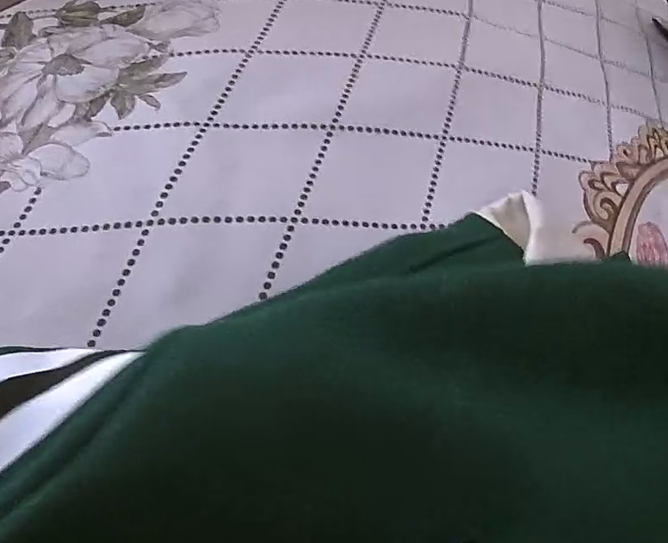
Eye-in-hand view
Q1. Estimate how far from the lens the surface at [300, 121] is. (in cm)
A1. It's roughly 24.8 cm from the lens.

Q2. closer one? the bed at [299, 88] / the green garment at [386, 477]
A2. Looks like the green garment.

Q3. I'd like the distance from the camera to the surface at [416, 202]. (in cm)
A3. Maybe 24.3 cm.

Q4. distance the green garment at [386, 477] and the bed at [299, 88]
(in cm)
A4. Somewhere around 19.2 cm.

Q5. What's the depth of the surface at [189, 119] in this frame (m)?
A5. Around 0.236 m.

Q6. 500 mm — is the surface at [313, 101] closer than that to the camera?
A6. yes

